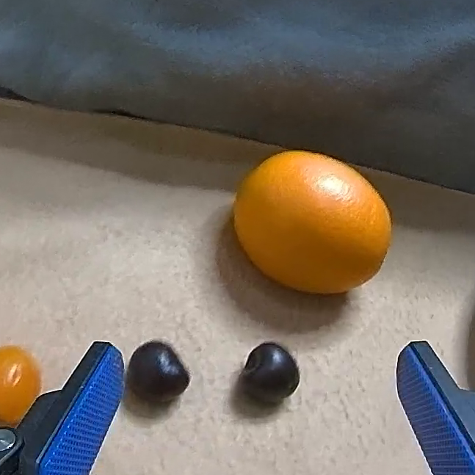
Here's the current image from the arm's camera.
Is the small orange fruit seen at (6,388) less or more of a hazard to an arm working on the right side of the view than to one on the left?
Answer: less
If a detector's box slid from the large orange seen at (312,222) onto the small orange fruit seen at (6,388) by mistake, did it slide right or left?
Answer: left
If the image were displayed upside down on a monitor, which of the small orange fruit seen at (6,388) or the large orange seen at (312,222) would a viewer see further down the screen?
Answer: the large orange
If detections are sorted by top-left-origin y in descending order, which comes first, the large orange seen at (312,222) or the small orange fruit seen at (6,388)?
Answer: the small orange fruit
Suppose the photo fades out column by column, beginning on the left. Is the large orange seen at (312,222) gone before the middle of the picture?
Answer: no
